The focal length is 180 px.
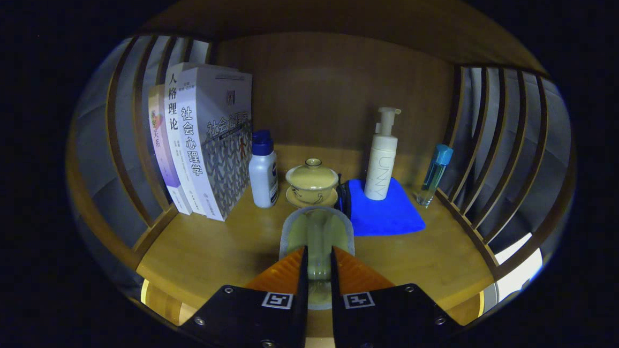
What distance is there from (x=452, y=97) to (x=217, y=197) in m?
0.506

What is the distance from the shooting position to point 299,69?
269 mm

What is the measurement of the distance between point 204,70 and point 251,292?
0.237 m

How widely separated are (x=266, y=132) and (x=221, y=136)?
0.219 feet

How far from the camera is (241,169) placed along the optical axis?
0.998ft

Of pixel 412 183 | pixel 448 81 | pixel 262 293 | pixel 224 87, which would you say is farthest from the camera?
pixel 412 183

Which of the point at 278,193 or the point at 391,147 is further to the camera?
the point at 278,193

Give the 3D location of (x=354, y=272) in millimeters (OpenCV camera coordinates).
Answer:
(28, 73, 94)

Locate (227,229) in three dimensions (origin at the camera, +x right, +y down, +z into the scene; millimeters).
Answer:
(-123, 95, 229)

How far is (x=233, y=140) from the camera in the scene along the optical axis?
260mm

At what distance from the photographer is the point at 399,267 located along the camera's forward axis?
17.3 centimetres

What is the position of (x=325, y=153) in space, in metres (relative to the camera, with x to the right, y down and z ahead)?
(0.032, -0.047, 0.354)

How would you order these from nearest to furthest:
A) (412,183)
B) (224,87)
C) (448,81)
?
(224,87), (448,81), (412,183)

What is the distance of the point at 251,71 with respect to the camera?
10.68 inches

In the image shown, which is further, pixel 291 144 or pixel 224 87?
pixel 291 144

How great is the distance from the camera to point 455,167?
27.7cm

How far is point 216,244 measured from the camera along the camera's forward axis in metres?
0.200

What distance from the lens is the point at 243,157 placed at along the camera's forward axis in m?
0.308

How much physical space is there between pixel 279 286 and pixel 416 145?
1.259 feet

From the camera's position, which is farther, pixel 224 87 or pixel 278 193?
pixel 278 193

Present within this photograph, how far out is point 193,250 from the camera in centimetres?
18.2

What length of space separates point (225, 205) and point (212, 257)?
9.9 centimetres

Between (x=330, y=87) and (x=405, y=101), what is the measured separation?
0.152 metres
